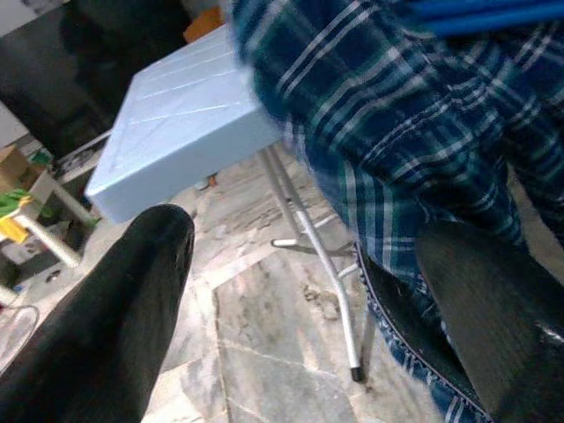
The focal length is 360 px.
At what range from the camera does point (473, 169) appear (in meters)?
0.108

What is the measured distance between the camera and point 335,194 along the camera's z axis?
0.117m

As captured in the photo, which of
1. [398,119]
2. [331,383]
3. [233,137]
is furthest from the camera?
[331,383]

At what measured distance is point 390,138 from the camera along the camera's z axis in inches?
4.15

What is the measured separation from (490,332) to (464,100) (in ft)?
0.232

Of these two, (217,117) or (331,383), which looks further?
(331,383)

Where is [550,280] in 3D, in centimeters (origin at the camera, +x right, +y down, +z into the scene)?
(5.0, 1.3, 6.6)

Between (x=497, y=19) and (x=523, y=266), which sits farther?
(x=497, y=19)

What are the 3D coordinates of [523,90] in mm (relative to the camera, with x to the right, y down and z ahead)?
(78, -39, 114)

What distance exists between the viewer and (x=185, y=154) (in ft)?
1.180

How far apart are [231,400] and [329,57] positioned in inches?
40.01

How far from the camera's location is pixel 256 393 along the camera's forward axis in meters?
0.929

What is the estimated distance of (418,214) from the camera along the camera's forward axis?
0.108 meters

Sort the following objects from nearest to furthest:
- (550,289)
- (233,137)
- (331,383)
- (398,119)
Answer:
(550,289) < (398,119) < (233,137) < (331,383)

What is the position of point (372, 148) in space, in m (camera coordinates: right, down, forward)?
(0.027, -0.019, 0.107)

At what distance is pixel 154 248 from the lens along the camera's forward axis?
7.6 cm

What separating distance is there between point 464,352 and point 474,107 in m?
0.073

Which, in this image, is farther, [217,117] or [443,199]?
[217,117]

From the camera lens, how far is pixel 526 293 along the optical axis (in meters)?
0.064

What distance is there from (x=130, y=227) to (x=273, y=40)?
0.063m

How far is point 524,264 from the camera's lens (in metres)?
0.071
